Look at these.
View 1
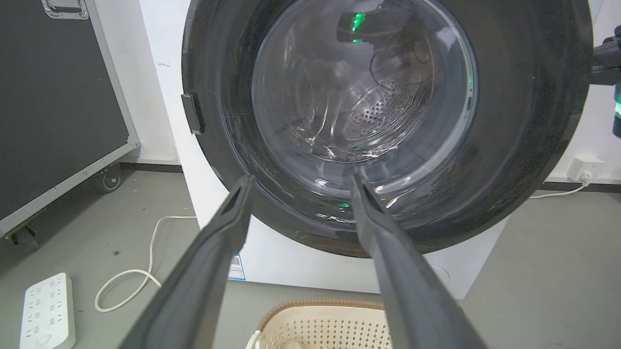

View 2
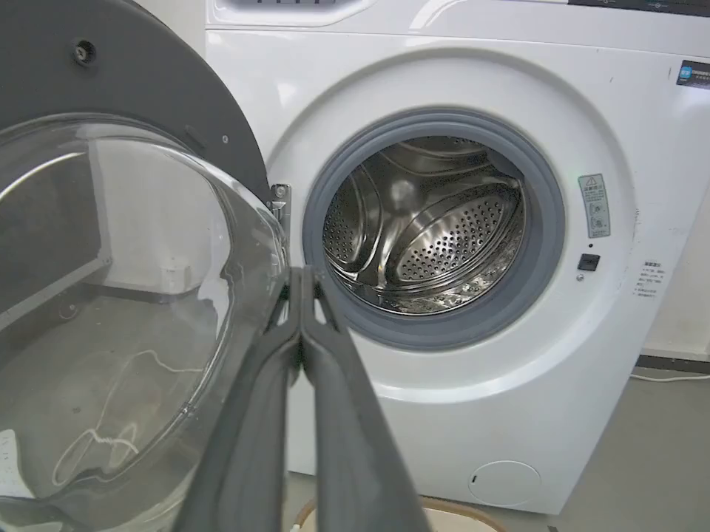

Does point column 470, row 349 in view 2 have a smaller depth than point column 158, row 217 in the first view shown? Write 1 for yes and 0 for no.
1
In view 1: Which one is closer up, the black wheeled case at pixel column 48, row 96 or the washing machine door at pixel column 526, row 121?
the washing machine door
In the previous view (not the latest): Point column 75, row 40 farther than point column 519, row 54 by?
about 49.3 centimeters
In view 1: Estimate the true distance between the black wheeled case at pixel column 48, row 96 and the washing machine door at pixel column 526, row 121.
about 118.9 centimeters
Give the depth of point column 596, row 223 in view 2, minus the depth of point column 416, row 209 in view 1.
8.9 centimeters
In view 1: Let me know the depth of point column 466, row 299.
about 57.4 centimeters
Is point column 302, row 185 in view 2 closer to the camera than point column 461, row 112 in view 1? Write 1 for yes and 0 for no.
0
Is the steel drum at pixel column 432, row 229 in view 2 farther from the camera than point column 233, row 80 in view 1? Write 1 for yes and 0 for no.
1
